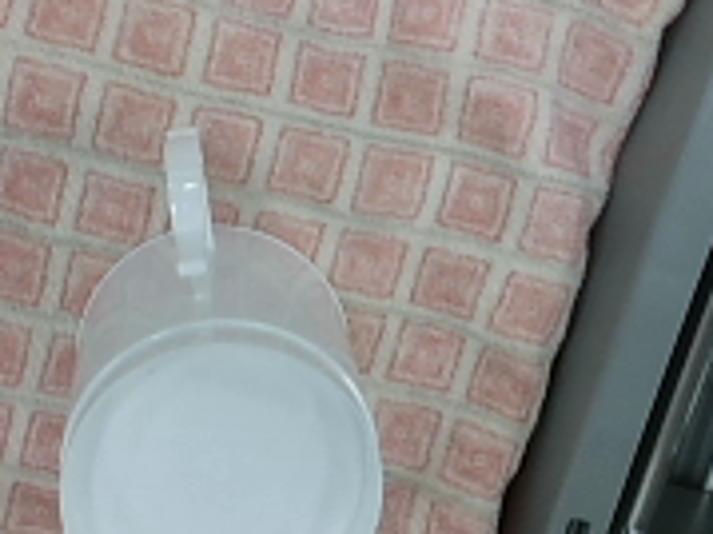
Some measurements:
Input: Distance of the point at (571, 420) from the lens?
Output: The camera sees the point at (571, 420) at a depth of 31.6 cm.
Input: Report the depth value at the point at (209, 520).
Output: The point at (209, 520) is at a depth of 25.0 cm.
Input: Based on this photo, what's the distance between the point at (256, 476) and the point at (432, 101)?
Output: The point at (256, 476) and the point at (432, 101) sit about 11.1 cm from each other.
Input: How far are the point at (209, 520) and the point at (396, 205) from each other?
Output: Measured point to point, the point at (209, 520) and the point at (396, 205) are 10.0 cm apart.
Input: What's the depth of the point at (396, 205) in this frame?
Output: In camera coordinates, the point at (396, 205) has a depth of 31.2 cm.
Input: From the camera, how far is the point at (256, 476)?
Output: The picture puts the point at (256, 476) at a depth of 24.9 cm.
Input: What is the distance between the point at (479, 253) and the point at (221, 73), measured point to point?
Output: distance from the point at (479, 253) to the point at (221, 73) is roughly 8.0 cm
